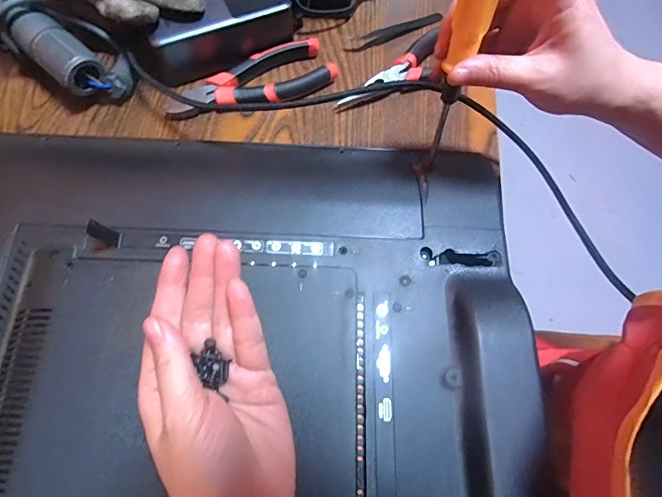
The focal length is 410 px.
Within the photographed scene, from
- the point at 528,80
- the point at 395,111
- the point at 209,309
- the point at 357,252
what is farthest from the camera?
the point at 395,111

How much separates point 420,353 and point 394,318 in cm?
2.8

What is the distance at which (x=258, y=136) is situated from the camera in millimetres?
369

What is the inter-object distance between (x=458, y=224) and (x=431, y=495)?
17.8 cm

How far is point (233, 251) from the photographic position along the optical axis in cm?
20.3

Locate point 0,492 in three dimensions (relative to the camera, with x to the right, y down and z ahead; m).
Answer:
(-0.170, 0.126, 0.210)

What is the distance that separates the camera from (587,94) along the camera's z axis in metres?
0.238

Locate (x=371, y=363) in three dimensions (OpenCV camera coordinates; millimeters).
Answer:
(27, 75, 267)

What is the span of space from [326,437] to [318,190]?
6.84 inches

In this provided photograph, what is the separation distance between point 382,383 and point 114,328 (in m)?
0.168

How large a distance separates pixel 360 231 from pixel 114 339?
0.173 m

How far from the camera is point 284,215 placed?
30.0cm

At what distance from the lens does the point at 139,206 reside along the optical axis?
298mm

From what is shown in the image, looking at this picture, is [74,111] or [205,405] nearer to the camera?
[205,405]

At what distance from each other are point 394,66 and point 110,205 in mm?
277

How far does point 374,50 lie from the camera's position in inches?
16.28

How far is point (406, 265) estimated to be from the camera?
0.947 feet

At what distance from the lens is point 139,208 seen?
0.973 feet

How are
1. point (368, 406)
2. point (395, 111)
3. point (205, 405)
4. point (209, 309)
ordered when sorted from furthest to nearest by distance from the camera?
1. point (395, 111)
2. point (368, 406)
3. point (209, 309)
4. point (205, 405)

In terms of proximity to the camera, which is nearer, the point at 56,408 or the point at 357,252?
the point at 56,408

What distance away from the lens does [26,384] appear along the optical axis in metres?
0.228

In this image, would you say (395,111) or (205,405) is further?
(395,111)

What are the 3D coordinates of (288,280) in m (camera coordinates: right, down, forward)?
(-0.027, 0.020, 0.259)
